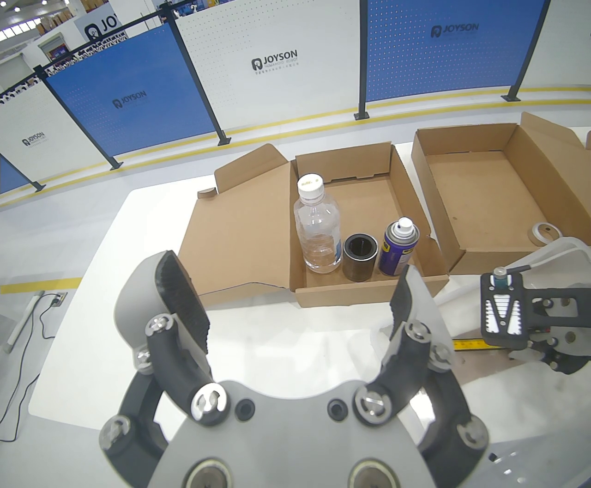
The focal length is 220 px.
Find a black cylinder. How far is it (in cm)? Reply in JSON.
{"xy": [359, 256], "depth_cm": 31.7}
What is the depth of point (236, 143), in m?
2.308
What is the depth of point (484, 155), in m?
0.470
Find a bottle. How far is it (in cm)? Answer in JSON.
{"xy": [318, 231], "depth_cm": 30.7}
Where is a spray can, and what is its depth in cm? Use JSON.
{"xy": [397, 247], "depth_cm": 29.6}
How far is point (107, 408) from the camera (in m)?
0.334
